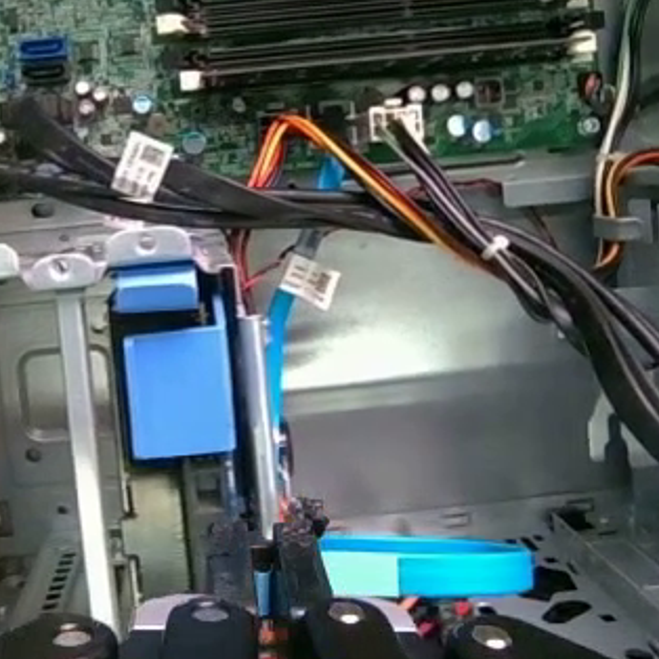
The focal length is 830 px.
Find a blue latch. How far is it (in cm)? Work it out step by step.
Position in the image: (368, 565)
Opposite edges: (426, 538), (426, 597)
Span in pixels = 597 - 538 = 59 px
True span ≈ 1.3 cm
Depth = focal length * true span / span in pixels = 830 * 1.3 / 59 = 18.3 cm
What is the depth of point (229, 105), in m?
0.308
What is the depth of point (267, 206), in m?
0.244
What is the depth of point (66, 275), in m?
0.170
